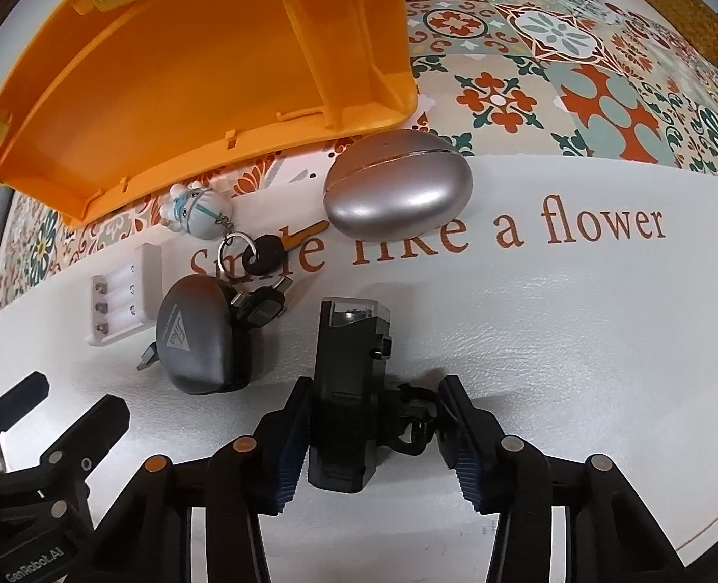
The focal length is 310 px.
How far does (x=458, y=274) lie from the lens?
0.431 feet

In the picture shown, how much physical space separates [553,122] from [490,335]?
133 mm

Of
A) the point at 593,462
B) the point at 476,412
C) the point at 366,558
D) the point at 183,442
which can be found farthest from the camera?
the point at 183,442

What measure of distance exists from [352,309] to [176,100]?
0.444 feet

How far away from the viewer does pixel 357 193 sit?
121 millimetres

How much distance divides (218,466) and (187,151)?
17.3cm

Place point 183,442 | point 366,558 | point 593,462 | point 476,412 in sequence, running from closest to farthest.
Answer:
point 593,462 < point 476,412 < point 366,558 < point 183,442

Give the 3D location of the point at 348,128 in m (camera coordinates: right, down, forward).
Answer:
(-0.006, -0.079, 0.138)

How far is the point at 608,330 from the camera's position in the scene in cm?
11.3

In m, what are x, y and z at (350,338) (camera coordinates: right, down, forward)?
(-0.003, 0.016, 0.108)

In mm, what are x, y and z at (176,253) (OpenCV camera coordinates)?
(-108, -23, 162)

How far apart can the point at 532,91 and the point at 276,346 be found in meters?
0.209

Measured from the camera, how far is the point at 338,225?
0.420ft

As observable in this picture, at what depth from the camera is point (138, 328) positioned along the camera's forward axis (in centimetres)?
15.2

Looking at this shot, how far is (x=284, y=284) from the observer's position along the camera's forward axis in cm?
14.2

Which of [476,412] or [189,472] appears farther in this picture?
[476,412]

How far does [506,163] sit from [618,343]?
10.6cm

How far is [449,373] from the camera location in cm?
12.4

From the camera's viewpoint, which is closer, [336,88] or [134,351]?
[336,88]

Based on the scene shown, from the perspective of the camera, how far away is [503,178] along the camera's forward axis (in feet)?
0.448

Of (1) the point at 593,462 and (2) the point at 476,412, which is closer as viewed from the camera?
(1) the point at 593,462

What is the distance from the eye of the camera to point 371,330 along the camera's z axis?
0.108 metres

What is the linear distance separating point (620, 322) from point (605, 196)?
6.9 cm
